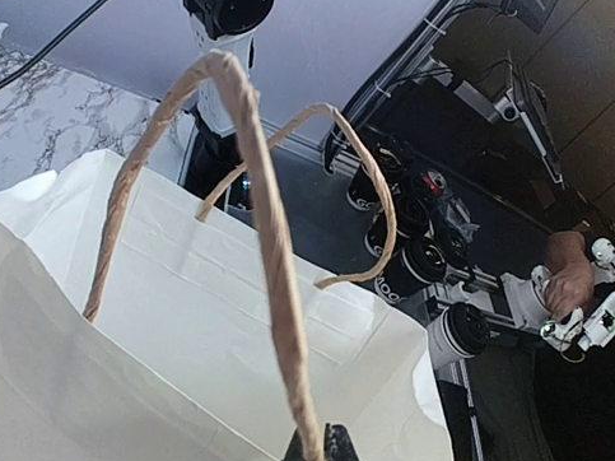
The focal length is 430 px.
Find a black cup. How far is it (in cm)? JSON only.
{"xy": [415, 268], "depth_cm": 69.3}
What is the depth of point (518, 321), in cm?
91.3
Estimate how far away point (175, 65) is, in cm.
77.0
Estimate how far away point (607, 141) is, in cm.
297.1
